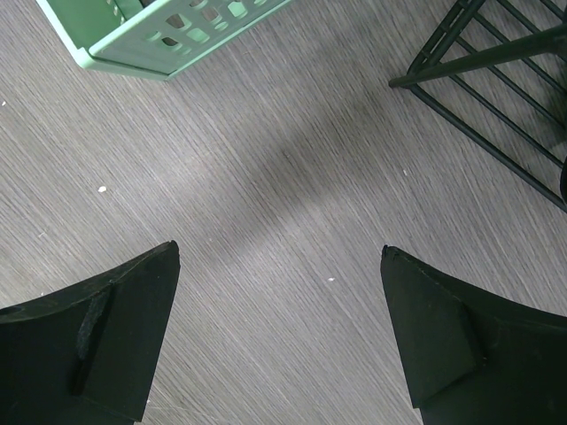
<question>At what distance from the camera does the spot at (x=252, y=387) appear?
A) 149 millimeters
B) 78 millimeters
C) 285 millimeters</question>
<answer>C</answer>
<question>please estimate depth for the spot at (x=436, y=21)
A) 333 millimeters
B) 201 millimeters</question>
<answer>B</answer>
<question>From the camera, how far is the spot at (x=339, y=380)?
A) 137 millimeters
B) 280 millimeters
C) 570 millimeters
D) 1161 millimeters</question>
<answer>B</answer>
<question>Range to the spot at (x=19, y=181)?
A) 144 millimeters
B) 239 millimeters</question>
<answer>B</answer>
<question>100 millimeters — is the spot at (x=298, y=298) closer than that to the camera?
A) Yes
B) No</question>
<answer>B</answer>
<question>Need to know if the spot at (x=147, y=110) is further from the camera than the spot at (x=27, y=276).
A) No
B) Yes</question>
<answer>A</answer>
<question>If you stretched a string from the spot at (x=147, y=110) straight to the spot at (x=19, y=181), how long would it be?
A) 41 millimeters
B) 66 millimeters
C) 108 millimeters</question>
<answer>C</answer>
